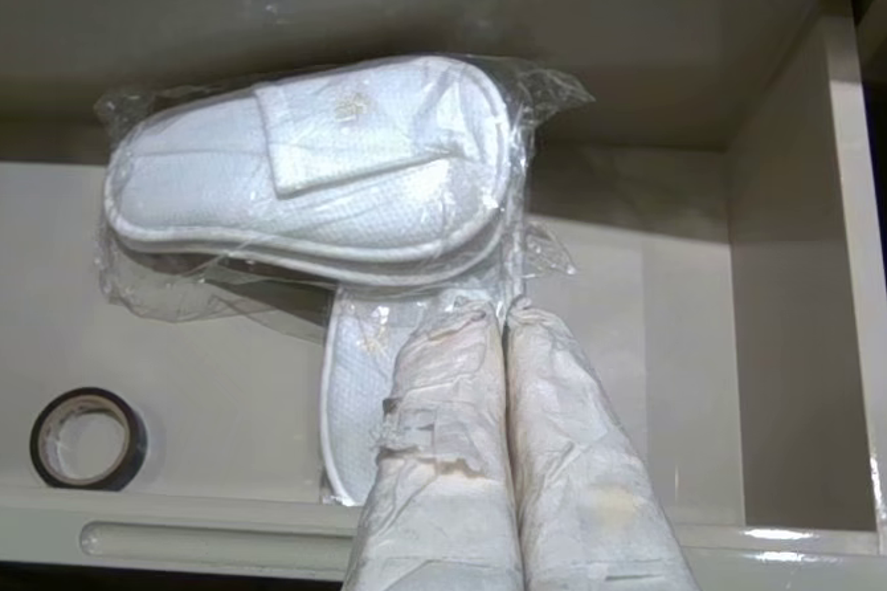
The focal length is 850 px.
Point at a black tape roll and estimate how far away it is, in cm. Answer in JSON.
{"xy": [88, 400], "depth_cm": 47.3}
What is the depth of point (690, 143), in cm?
53.3
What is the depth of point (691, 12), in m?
0.435
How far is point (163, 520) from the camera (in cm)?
33.5
